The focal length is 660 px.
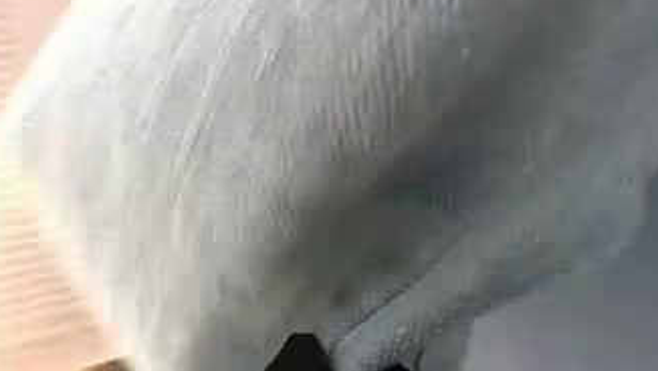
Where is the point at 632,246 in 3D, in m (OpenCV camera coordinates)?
(0.071, 0.015, 0.159)

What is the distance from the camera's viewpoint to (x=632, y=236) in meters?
0.156

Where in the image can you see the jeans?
(396, 341)

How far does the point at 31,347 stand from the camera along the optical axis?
0.199m

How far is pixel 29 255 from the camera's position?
202 millimetres

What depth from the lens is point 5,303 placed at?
19.4 centimetres

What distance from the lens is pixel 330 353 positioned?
96mm

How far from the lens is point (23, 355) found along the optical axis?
19.6 cm

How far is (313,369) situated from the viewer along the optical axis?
0.292 ft

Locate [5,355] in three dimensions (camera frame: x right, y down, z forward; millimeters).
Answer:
(-102, 53, 192)

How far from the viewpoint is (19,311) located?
19.7 centimetres
